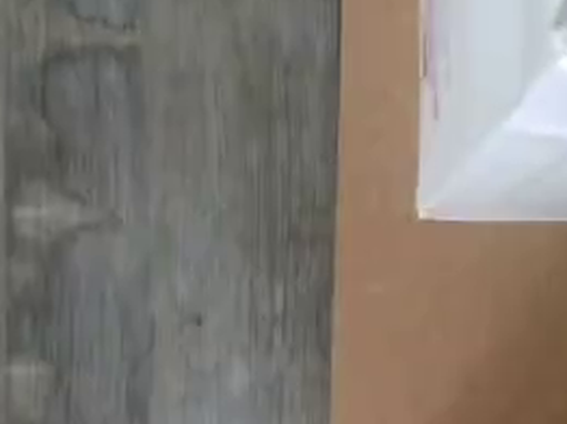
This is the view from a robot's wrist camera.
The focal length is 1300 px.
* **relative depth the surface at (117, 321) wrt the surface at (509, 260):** 7.1 centimetres.
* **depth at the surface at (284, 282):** 37.8 centimetres.
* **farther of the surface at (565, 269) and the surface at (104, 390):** The surface at (104, 390).
